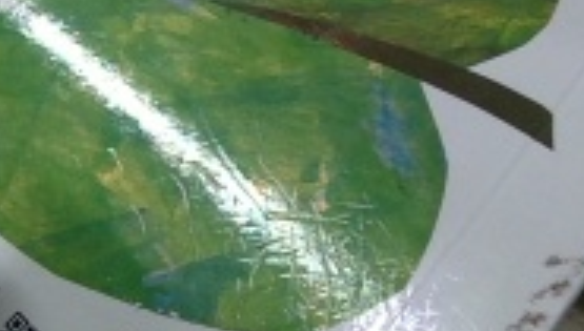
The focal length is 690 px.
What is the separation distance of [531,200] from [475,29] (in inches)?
1.02

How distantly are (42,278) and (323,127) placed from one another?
41 mm

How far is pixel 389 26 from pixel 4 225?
0.059 meters

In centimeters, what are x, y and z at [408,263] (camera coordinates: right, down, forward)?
(1.3, 1.1, 8.2)

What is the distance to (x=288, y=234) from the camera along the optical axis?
8.4 centimetres

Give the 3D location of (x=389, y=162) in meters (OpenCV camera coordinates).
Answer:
(0.012, 0.000, 0.087)

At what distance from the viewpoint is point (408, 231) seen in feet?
0.273

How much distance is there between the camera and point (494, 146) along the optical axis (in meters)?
0.088

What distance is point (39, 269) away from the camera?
0.084 metres

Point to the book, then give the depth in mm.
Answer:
(194, 92), 93 mm

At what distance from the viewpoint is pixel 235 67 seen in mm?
94

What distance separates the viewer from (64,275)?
84mm

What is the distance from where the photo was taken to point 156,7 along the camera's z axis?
101 millimetres

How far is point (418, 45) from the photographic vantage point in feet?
0.312
